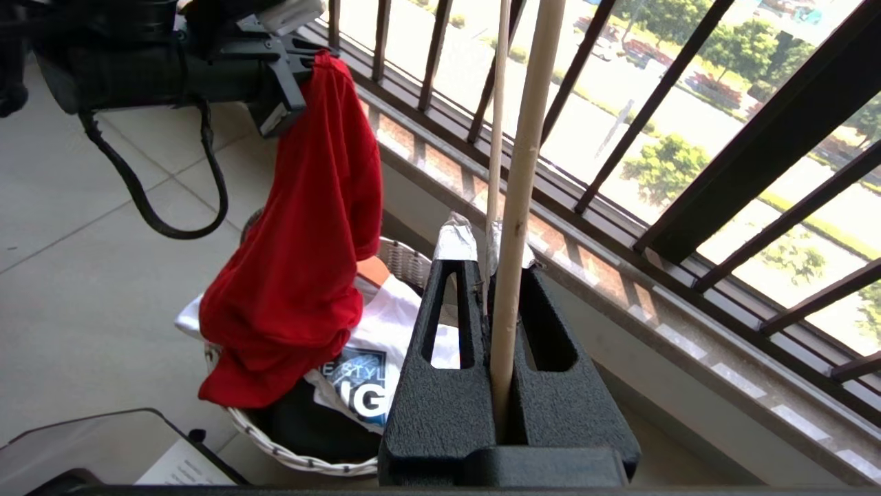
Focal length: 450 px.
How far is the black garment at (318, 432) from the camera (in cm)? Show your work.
Real size ~ 13.0 cm
Opposite edges: (277, 401), (358, 462)
Apparent size = sqrt((358 - 277)**2 + (462 - 401)**2) = 101 px
Distance from the camera = focal length * real size / apparent size = 450 * 13.0 / 101 = 57.9 cm
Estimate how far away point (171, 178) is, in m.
1.12
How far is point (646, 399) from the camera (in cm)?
94.0
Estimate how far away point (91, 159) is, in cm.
110.6
